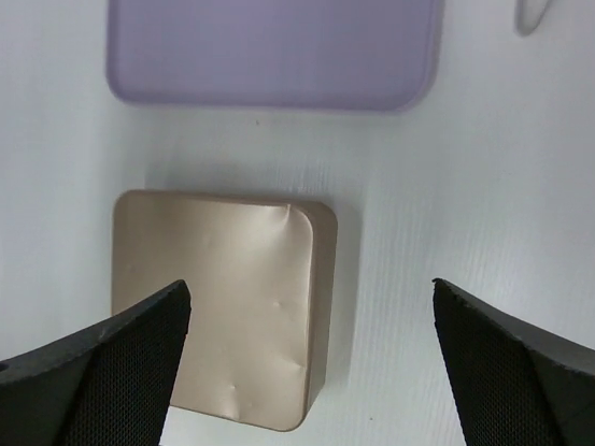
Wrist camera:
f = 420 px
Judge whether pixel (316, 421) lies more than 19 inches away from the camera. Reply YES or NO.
NO
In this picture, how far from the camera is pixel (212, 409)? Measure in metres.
0.340 metres
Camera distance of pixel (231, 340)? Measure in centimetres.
33.0 centimetres
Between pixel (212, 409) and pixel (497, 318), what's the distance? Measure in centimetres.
29.4 centimetres
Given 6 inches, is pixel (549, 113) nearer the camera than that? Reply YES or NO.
NO
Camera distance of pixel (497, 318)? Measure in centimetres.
10.4 centimetres
